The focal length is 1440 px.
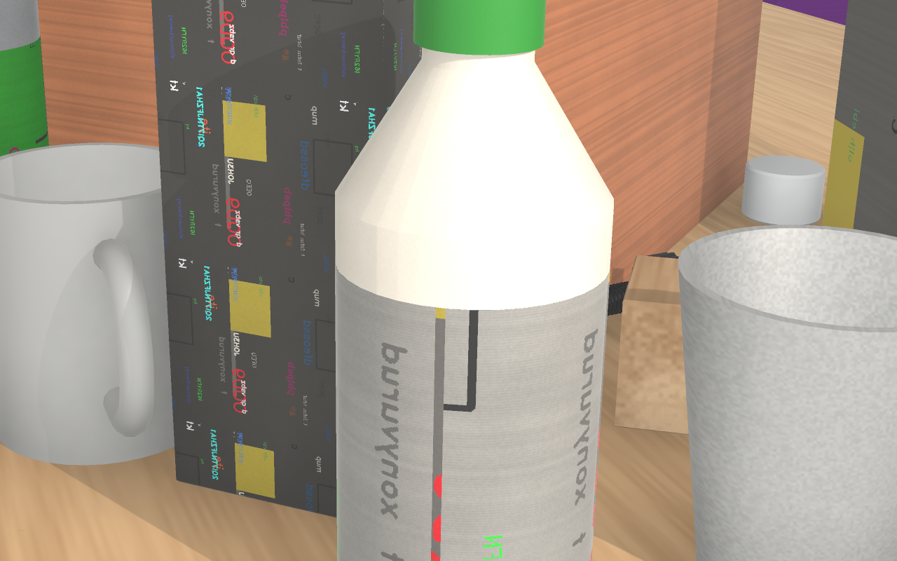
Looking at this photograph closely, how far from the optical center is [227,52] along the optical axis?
1.266 ft

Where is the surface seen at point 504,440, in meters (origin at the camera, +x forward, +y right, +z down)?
(0.329, 0.013, 0.036)

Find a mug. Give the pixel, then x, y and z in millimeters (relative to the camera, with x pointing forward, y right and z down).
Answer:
(75, 306), at (432, -112, 8)

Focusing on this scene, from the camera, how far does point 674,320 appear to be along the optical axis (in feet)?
1.528

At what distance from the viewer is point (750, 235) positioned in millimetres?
402

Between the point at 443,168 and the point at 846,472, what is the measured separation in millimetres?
127

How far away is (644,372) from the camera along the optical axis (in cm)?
47.4

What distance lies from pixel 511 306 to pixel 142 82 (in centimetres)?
27.0

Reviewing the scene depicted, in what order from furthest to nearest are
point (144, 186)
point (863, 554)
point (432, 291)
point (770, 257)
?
point (144, 186)
point (770, 257)
point (863, 554)
point (432, 291)

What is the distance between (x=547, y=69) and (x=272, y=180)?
5.14 inches

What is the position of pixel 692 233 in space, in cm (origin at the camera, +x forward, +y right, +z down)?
(67.8, 11.5, -2.2)

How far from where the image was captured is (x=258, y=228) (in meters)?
0.400

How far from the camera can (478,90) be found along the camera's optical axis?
0.318m

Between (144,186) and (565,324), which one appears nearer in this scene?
(565,324)

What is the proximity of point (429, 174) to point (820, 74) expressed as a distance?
0.760m

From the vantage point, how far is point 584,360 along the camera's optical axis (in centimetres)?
33.5

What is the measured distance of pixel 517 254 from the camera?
314 mm
